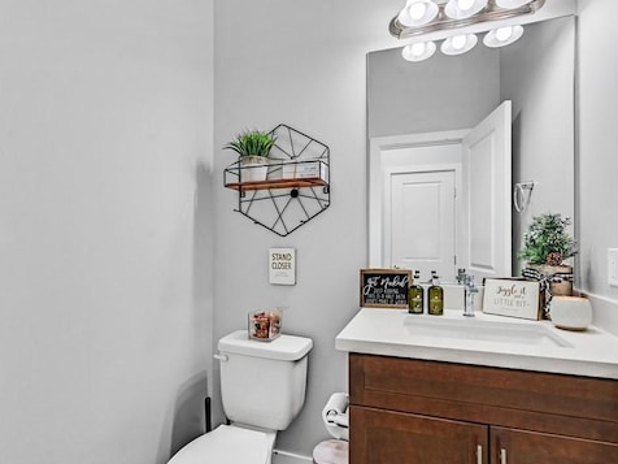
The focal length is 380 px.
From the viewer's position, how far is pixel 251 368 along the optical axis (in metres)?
1.68

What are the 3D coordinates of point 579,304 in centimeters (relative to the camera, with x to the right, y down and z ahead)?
(89, 24, 123)

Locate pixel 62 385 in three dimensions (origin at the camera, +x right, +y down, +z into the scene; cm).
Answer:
(-81, 50, 124)

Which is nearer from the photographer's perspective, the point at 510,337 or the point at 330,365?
the point at 510,337

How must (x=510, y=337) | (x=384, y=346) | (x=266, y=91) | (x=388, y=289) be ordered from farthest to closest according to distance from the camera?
(x=266, y=91), (x=388, y=289), (x=510, y=337), (x=384, y=346)

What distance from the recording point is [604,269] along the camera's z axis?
124 cm

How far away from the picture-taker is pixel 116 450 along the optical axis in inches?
56.4

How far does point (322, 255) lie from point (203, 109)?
3.21 feet

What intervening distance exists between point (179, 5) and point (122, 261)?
4.07 feet

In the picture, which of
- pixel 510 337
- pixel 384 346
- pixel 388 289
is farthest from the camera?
pixel 388 289

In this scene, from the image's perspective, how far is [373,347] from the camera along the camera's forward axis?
3.71 feet

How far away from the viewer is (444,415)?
105 cm

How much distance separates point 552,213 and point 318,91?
1147 millimetres

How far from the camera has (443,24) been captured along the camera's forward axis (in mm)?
1616

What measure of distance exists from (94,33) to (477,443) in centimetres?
182

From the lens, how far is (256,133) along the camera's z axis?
74.9 inches

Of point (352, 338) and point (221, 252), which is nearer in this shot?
point (352, 338)

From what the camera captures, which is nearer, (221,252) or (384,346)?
(384,346)

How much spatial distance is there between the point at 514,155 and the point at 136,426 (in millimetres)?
1879

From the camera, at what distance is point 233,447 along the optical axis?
1.48 m

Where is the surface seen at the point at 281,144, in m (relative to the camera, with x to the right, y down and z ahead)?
(-0.14, -0.44, 1.93)

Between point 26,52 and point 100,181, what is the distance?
0.44 meters

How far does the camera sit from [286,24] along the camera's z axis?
193 cm
